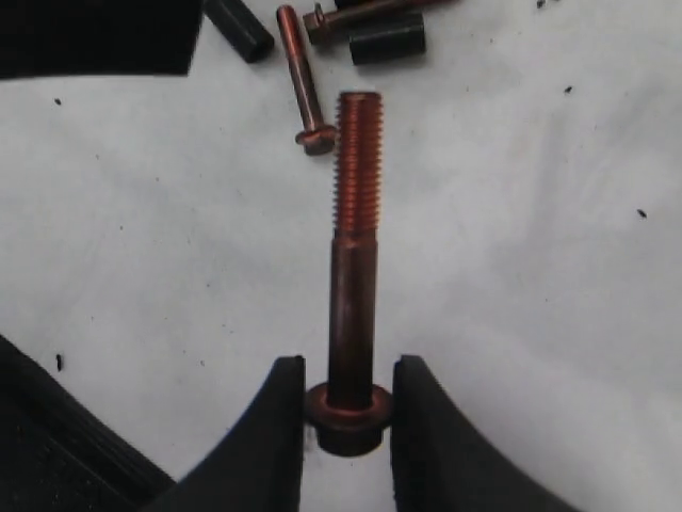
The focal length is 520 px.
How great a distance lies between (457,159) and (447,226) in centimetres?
3.2

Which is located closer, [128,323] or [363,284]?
[363,284]

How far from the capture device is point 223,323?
0.848 ft

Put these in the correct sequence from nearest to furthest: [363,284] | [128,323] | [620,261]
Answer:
[363,284] → [620,261] → [128,323]

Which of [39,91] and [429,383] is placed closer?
[429,383]

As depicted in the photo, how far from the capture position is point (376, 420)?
99 mm

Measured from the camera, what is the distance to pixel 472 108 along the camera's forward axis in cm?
24.2

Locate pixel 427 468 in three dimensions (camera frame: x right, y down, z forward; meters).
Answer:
(0.011, 0.034, 0.074)

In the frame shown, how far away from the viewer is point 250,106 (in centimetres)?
25.6

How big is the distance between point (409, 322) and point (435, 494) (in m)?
0.180

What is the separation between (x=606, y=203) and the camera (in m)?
0.234

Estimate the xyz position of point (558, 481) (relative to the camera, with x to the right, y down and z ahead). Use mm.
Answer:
(97, 114, 240)

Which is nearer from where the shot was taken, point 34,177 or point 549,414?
point 549,414

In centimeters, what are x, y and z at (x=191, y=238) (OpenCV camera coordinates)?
(-7.9, 0.3, 26.1)

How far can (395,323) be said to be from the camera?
248 mm

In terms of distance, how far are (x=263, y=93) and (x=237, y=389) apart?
14.7 cm

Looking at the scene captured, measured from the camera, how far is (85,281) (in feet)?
0.881

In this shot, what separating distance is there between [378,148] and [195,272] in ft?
0.612

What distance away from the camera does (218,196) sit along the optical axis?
259 mm

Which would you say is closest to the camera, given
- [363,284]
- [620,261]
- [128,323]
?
[363,284]

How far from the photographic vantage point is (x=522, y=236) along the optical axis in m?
0.239

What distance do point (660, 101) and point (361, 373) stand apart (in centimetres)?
20.5

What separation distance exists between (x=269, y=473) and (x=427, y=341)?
182mm
